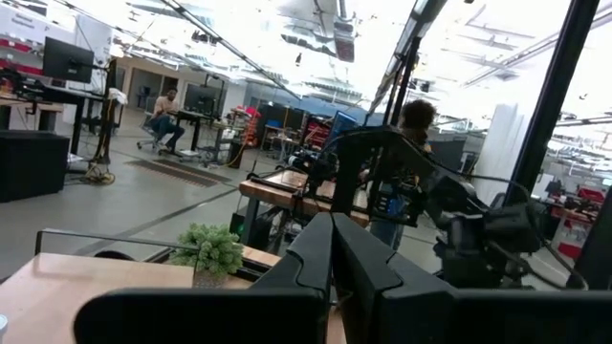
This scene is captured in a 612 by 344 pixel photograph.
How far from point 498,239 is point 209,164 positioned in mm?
5319

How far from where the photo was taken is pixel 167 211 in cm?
317.7

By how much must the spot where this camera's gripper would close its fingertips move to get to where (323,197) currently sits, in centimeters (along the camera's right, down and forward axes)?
(8.6, 12.0, 178.7)

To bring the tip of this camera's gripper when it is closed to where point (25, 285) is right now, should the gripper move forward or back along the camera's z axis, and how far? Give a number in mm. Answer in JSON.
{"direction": "forward", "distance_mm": 235}

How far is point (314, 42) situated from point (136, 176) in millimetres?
3279

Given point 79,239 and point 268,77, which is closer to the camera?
point 79,239

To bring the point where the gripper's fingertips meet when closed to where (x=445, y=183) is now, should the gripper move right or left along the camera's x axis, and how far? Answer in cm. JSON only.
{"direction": "right", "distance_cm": 25.1}

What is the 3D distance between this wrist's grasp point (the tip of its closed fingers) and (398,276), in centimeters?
4.8

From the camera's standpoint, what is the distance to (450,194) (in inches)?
22.67

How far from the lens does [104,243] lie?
232.7cm

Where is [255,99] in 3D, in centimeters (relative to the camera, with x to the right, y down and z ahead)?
(-90.2, -129.4, 536.6)

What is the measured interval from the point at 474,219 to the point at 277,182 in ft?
4.989

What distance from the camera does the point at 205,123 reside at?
536.8 centimetres

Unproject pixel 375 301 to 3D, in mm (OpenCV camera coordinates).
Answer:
(13, 25, 61)

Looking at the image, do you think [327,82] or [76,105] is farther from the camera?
[327,82]

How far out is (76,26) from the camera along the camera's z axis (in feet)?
13.824

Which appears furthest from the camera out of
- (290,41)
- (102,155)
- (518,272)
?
(290,41)

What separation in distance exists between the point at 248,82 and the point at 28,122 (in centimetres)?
302.8

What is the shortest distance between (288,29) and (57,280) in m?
5.124

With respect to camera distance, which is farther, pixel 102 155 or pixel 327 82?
pixel 327 82

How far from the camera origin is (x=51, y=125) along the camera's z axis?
10.576ft

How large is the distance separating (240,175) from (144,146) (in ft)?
6.131

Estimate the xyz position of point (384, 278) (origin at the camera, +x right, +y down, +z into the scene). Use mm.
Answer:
(15, 21, 62)

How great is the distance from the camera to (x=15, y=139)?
2.497 m

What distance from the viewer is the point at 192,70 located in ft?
17.094

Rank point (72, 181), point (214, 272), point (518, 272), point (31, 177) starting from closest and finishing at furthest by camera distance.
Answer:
point (518, 272)
point (214, 272)
point (31, 177)
point (72, 181)

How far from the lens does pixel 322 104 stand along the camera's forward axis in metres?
5.199
